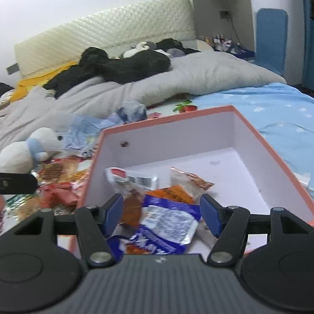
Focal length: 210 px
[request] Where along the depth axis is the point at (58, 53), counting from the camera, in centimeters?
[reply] Approx. 165.3 cm
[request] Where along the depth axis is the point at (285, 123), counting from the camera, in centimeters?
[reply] Approx. 54.0 cm
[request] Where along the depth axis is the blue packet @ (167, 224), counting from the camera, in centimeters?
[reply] Approx. 32.3 cm
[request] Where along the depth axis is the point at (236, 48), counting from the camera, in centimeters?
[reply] Approx. 169.4 cm
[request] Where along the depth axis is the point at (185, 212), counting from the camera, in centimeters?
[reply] Approx. 33.9 cm
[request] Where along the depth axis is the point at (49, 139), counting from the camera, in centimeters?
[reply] Approx. 59.6 cm
